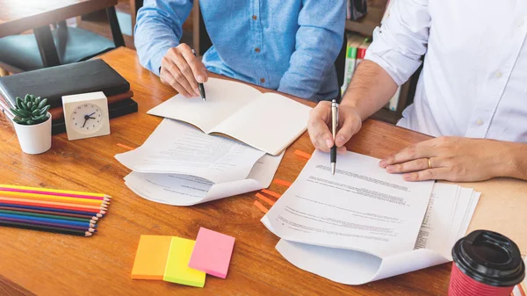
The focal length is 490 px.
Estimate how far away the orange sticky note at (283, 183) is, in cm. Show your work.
Edges: (273, 180), (290, 185)
Real size ≈ 3.6 cm
Apparent size = sqrt((290 - 273)^2 + (185 - 180)^2) = 18 px
Distance = focal length * real size / apparent size = 490 * 3.6 / 18 = 98.0 cm
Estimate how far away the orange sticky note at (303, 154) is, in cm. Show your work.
Edges: (294, 151), (310, 157)
Real size ≈ 3.6 cm
Apparent size = sqrt((310 - 294)^2 + (157 - 151)^2) = 17 px
Distance = focal length * real size / apparent size = 490 * 3.6 / 17 = 103.8 cm
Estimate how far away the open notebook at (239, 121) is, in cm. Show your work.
Edges: (147, 113), (311, 108)
Real size ≈ 39.2 cm
Apparent size = sqrt((311 - 147)^2 + (113 - 108)^2) = 164 px
Distance = focal length * real size / apparent size = 490 * 39.2 / 164 = 117.1 cm
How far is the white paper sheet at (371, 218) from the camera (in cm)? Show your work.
Edges: (275, 202), (452, 259)
Real size ≈ 30.2 cm
Apparent size = sqrt((452 - 275)^2 + (259 - 202)^2) = 186 px
Distance = focal length * real size / apparent size = 490 * 30.2 / 186 = 79.6 cm
